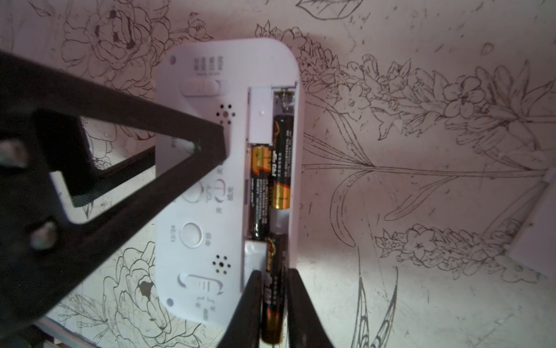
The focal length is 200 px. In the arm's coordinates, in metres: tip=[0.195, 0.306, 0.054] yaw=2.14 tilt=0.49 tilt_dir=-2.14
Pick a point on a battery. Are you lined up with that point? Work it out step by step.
Battery: at (272, 313)
Spot straight below the gripper: (274, 282)
Offset right in the image: about 0.001 m
Offset up in the image: about -0.010 m
Image right, in the arm's axes = (cos(yaw), sin(yaw)) = (cos(2.14), sin(2.14)) = (-0.539, 0.842)
Image up, in the arm's axes = (-sin(yaw), cos(yaw)) = (-0.842, -0.539)
Move = offset right * image right + offset up * image up = 0.001 * (-0.539, 0.842) + (-0.010) * (-0.842, -0.539) = (0.008, 0.006) m
Target = tip + move = (0.195, 0.306) + (0.008, 0.006) = (0.203, 0.312) m
Length of the move = sqrt(0.008^2 + 0.006^2) = 0.010 m
Lined up (within 0.02 m)? 0.010 < 0.02, so yes
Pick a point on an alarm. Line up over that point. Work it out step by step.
Alarm: at (208, 192)
Spot straight below the gripper: (274, 282)
Offset right in the image: about -0.034 m
Offset up in the image: about 0.040 m
Image right, in the arm's axes = (cos(yaw), sin(yaw)) = (cos(2.14), sin(2.14)) = (-0.539, 0.842)
Image up, in the arm's axes = (-sin(yaw), cos(yaw)) = (-0.842, -0.539)
Move = offset right * image right + offset up * image up = -0.034 * (-0.539, 0.842) + 0.040 * (-0.842, -0.539) = (-0.015, -0.050) m
Target = tip + move = (0.195, 0.306) + (-0.015, -0.050) = (0.180, 0.256) m
Length of the move = sqrt((-0.015)^2 + (-0.050)^2) = 0.052 m
Already lined up (within 0.02 m)? 0.052 >= 0.02, so no
